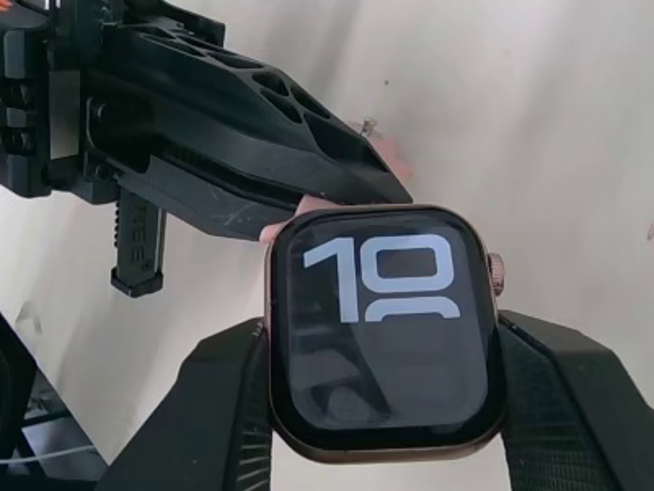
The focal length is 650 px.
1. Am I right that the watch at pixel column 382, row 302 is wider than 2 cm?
Yes.
